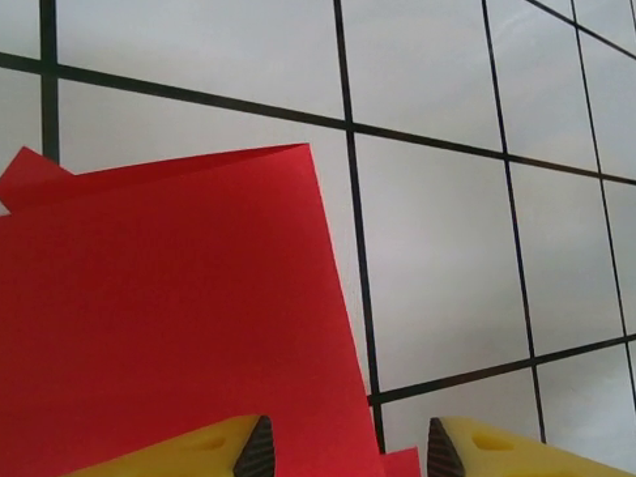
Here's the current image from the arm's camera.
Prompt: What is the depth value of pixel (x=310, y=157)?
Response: 17.9 cm

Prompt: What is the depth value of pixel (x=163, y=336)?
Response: 14.0 cm

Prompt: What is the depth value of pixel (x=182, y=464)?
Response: 7.2 cm

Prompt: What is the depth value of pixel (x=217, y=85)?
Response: 16.5 cm

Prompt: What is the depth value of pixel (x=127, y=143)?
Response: 14.5 cm

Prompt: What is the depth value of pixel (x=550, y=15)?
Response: 30.7 cm

